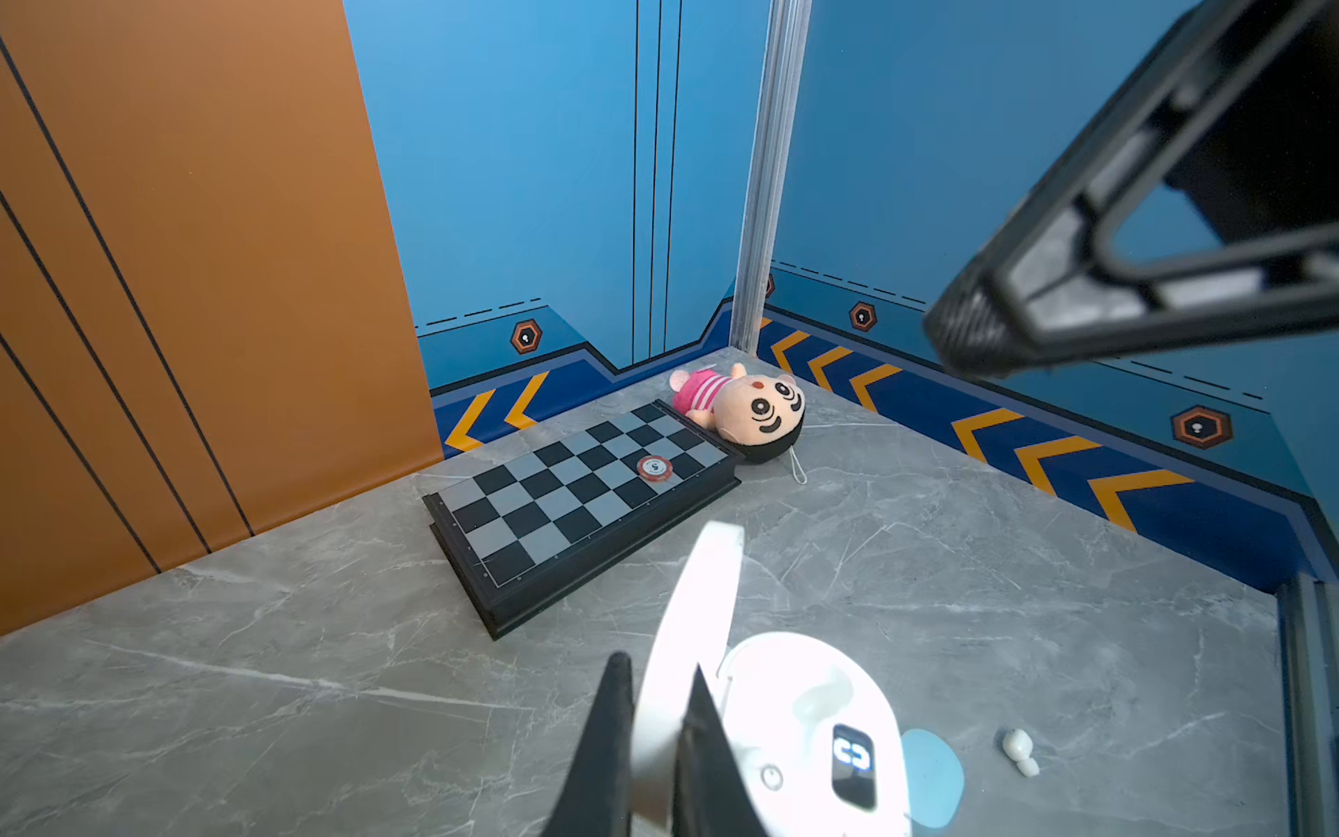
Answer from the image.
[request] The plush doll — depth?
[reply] 566 mm
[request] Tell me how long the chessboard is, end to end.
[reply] 312 mm
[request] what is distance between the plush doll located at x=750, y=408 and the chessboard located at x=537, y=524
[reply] 277 mm
